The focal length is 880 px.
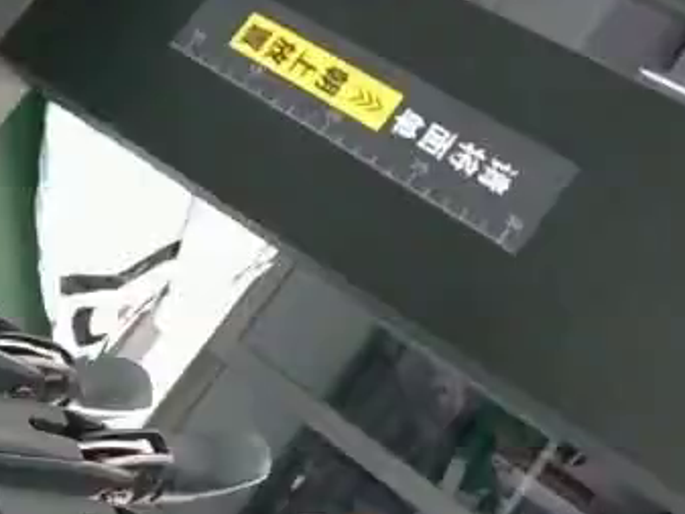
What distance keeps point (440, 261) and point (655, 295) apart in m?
0.085

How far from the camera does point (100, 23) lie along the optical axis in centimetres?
45.5

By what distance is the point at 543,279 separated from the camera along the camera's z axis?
375 millimetres

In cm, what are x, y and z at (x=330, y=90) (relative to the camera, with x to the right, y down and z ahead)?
(-0.7, -7.9, 41.9)

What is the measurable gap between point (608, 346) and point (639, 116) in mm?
101

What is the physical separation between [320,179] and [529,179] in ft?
0.300

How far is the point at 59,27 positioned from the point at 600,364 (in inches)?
12.54

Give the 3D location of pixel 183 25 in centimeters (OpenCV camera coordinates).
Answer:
(-8.2, -11.9, 44.5)

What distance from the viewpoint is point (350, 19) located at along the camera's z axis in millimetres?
429

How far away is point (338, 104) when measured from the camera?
1.364 feet

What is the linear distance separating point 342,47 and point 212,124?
0.238ft

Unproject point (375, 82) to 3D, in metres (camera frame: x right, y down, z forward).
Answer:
(0.014, -0.082, 0.416)

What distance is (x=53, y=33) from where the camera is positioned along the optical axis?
1.507ft

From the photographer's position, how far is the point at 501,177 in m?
0.392

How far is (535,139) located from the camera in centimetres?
39.5

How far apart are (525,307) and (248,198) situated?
13.3 cm

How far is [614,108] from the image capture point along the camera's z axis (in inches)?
15.49

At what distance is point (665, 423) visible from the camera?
0.351m
